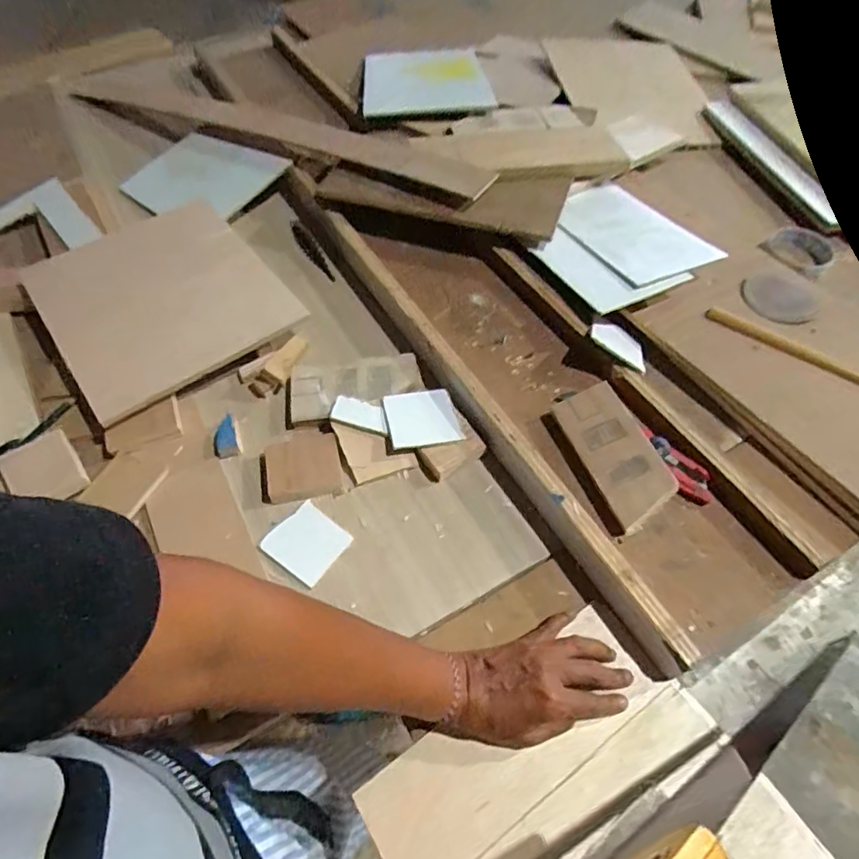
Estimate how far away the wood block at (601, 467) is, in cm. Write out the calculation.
Edge pixels: (564, 397), (643, 525)
Physical span ≈ 13.8 cm
Apparent span = √((643 − 564)² + (525 − 397)²) = 150 px
Focal length ≈ 540 px
Distance = focal length × physical span ÷ apparent span = 540 × 13.8 ÷ 150 = 49.7 cm
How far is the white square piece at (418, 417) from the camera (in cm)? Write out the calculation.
Edge pixels: (386, 425), (456, 413)
Physical span ≈ 7.0 cm
Apparent span = √((456 − 386)² + (425 − 413)²) = 71 px
Distance = focal length × physical span ÷ apparent span = 540 × 7.0 ÷ 71 = 53.2 cm
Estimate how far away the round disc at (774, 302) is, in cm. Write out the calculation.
Edge pixels: (739, 291), (819, 307)
Physical span ≈ 9.2 cm
Apparent span = √((819 − 739)² + (307 − 291)²) = 82 px
Distance = focal length × physical span ÷ apparent span = 540 × 9.2 ÷ 82 = 60.6 cm
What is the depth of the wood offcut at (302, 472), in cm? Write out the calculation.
Edge pixels: (261, 473), (340, 459)
Physical span ≈ 7.7 cm
Apparent span = √((340 − 261)² + (473 − 459)²) = 80 px
Distance = focal length × physical span ÷ apparent span = 540 × 7.7 ÷ 80 = 52.0 cm
